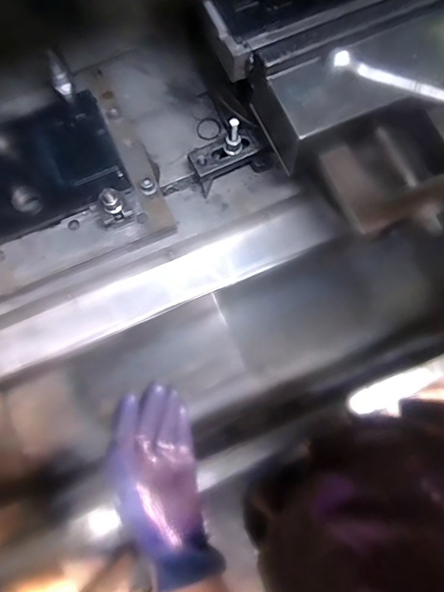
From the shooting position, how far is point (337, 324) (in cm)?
108.5

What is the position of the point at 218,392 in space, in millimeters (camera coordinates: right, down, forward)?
(-7, 239, 1114)

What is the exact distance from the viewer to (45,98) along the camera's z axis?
0.805 m

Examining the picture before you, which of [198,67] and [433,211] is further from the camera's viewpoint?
[198,67]

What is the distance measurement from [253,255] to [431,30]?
1.400 ft

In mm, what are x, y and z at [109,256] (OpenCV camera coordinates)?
(-190, -66, 763)

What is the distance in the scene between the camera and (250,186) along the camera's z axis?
780 millimetres

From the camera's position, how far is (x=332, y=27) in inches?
25.07

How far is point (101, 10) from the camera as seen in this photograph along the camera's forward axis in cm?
129.0

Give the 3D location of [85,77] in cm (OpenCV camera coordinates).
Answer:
(-24.4, -38.8, 82.4)

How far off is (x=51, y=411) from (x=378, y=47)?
119.5 centimetres

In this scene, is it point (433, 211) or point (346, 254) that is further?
point (346, 254)

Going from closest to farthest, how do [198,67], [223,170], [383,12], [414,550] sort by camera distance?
1. [414,550]
2. [383,12]
3. [223,170]
4. [198,67]

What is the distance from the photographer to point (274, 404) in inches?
43.51

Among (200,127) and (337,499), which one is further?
(200,127)

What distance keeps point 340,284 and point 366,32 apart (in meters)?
0.540

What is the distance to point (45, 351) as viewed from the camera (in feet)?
2.801

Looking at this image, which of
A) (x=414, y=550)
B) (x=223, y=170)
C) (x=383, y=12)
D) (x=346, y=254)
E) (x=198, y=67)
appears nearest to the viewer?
(x=414, y=550)

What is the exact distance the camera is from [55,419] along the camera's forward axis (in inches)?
52.12

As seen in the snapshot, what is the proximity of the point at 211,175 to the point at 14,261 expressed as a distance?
1.169 feet

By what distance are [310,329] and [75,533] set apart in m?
1.044

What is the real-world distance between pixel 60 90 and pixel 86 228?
25.1cm

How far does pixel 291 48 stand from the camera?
2.083 feet
